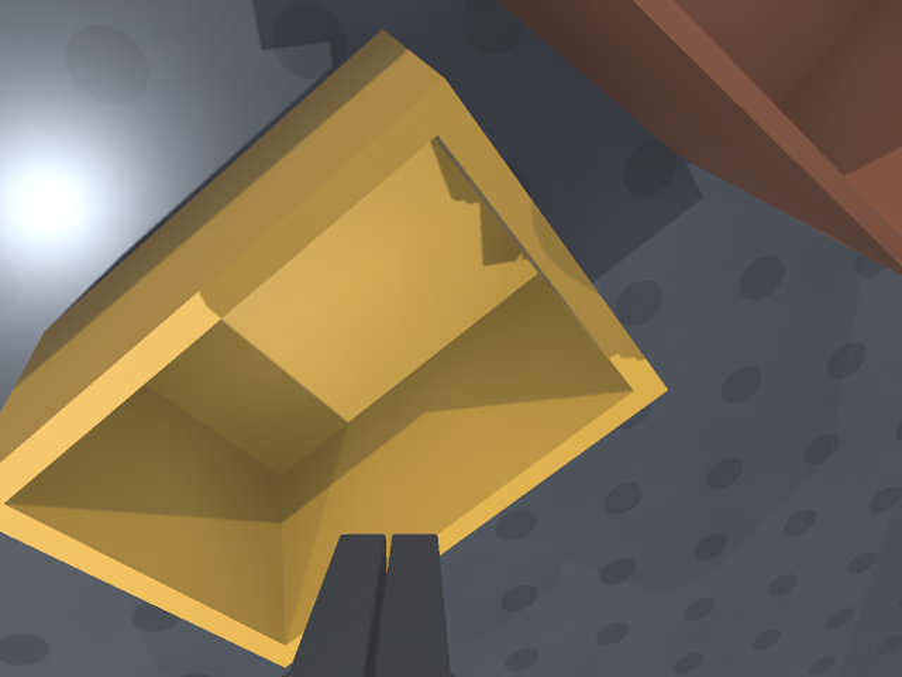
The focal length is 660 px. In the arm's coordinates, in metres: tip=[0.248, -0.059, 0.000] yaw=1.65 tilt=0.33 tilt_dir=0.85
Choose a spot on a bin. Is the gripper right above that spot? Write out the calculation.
Bin: at (317, 366)
Spot straight below the gripper: (339, 326)
Error right in the picture ≈ -0.007 m
Error up in the picture ≈ -0.012 m
Picture right, in the arm's axes = (cos(yaw), sin(yaw)) = (cos(1.65), sin(1.65)) = (-0.079, 0.997)
Picture up, in the arm's axes = (-sin(yaw), cos(yaw)) = (-0.997, -0.079)
Move = error right × picture right + error up × picture up = -0.007 × (-0.079, 0.997) + (-0.012) × (-0.997, -0.079) = (0.013, -0.006) m
Target = tip + move = (0.248, -0.059) + (0.013, -0.006) = (0.261, -0.065) m
Length of the move = √(0.013² + (-0.006)²) = 0.014 m
Lined up (within 0.02 m)? 0.014 < 0.02, so yes
